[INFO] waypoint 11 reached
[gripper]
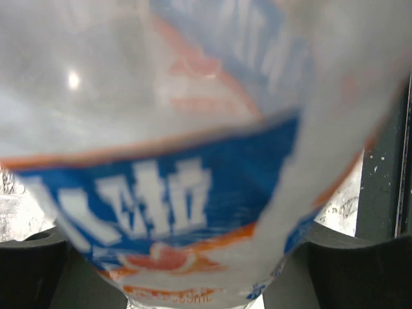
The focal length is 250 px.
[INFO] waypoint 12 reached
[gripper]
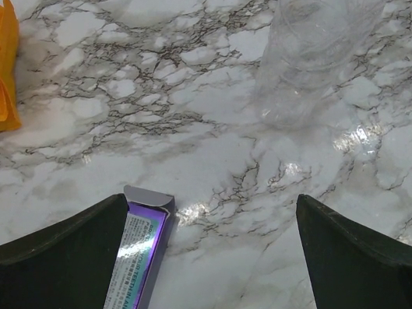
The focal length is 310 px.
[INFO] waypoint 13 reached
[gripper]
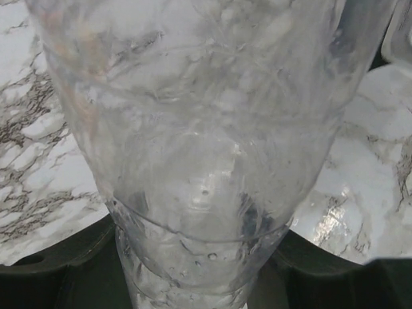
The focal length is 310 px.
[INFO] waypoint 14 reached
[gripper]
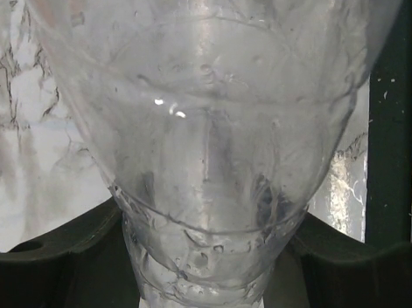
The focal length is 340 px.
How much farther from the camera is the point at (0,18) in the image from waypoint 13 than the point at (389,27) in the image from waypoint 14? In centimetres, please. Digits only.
10.6

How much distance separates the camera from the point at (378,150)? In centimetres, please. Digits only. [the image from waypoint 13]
33.4

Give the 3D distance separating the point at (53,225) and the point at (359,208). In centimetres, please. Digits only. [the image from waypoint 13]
28.7

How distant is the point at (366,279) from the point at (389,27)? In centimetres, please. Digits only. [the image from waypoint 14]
24.8

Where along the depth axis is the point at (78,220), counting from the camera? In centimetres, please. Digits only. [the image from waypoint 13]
27.1

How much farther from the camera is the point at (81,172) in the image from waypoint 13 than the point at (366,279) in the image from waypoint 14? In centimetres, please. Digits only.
24.6

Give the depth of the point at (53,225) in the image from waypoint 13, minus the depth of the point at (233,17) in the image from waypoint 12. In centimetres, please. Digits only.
-9.9

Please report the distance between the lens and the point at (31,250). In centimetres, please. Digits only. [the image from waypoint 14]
7.4

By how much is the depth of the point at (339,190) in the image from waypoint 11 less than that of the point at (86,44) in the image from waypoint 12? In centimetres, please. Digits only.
12.9

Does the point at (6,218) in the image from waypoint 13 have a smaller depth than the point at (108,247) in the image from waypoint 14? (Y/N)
N

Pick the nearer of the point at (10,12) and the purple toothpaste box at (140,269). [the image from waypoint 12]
purple toothpaste box at (140,269)

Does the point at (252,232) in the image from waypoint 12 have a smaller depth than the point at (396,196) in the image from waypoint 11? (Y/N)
N

